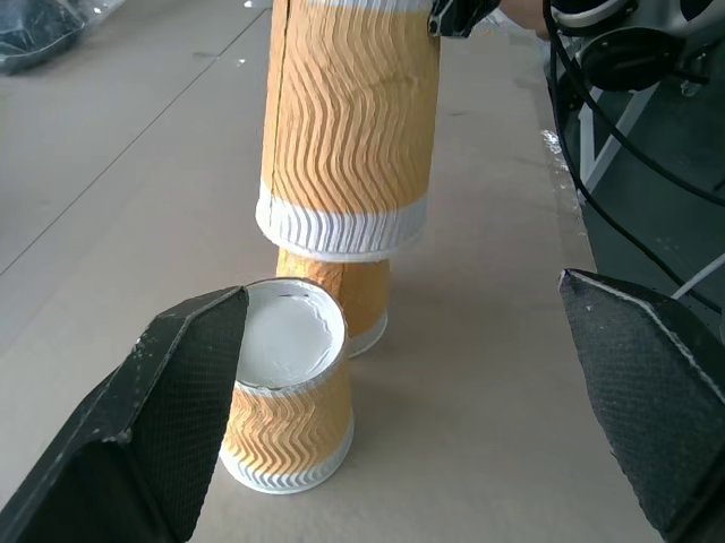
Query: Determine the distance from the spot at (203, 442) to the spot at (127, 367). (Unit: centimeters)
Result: Approximately 2.0 cm.
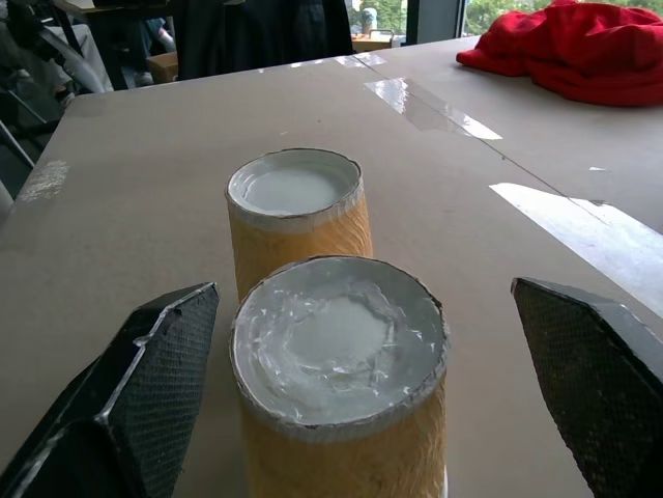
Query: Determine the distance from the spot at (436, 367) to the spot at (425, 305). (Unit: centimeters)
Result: Approximately 1.4 cm.
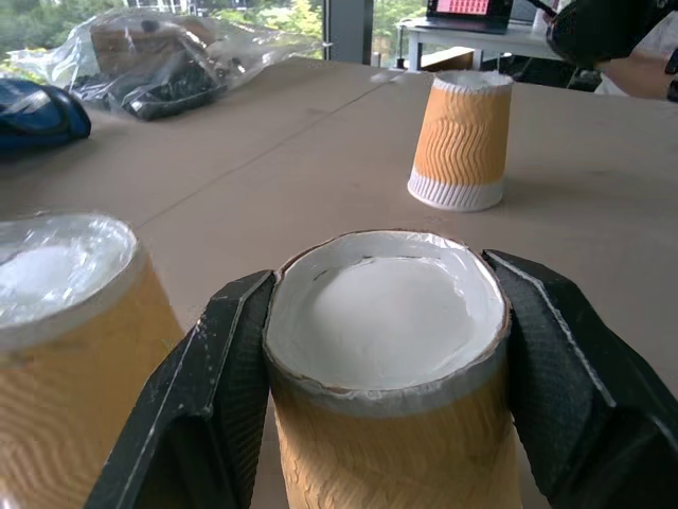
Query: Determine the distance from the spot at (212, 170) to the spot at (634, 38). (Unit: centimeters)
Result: Approximately 30.3 cm.
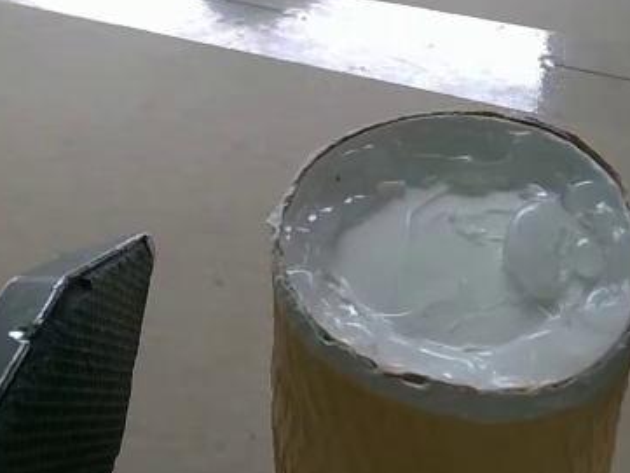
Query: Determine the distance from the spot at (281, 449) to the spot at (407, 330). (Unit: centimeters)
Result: Approximately 3.2 cm.
